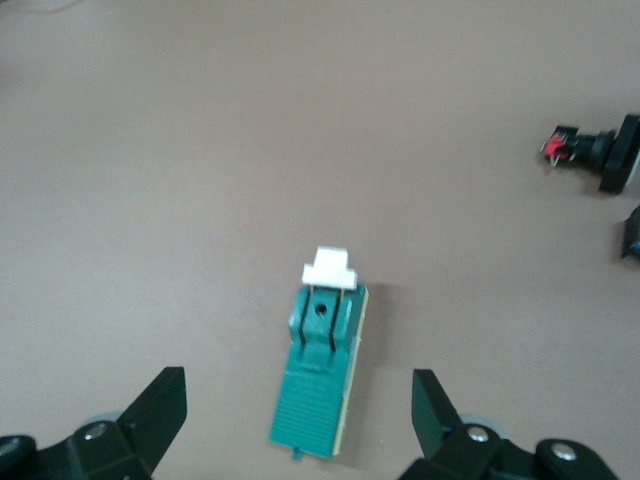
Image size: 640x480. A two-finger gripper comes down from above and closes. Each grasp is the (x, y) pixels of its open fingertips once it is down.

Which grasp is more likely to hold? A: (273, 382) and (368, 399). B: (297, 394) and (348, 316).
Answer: A

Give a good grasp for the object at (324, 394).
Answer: [[281, 345], [368, 364]]

